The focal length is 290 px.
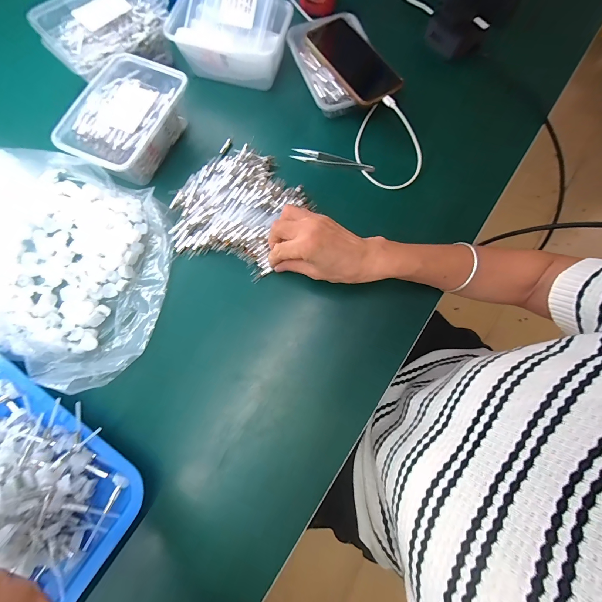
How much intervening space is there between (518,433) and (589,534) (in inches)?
2.73

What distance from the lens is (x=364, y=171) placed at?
0.43 m

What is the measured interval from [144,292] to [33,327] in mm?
134

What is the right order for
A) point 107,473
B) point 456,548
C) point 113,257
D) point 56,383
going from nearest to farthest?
point 456,548 → point 56,383 → point 107,473 → point 113,257

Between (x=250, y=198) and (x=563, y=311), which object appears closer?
(x=563, y=311)

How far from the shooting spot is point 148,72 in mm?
402

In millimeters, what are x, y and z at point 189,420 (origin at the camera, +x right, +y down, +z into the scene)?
(-129, 140, 335)

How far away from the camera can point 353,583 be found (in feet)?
3.29

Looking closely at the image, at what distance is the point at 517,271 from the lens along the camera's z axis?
327 millimetres

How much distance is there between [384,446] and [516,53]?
653mm

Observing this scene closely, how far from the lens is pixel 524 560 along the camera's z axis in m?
0.17

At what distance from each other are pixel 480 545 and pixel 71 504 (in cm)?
37.8

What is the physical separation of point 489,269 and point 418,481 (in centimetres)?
23.9

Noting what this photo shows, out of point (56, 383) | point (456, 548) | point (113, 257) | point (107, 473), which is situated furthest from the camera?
point (113, 257)

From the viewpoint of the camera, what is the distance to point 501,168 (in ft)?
1.59

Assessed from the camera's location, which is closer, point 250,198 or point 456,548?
point 456,548

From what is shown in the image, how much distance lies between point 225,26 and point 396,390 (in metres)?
0.62

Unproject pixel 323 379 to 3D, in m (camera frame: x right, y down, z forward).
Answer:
(0.029, 0.099, 0.362)

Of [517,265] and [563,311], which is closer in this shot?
[563,311]

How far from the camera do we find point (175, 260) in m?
0.39

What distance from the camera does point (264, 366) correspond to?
1.181 ft

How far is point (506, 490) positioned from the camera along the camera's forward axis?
20.3 centimetres

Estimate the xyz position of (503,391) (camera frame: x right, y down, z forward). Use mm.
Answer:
(176, 79, 250)
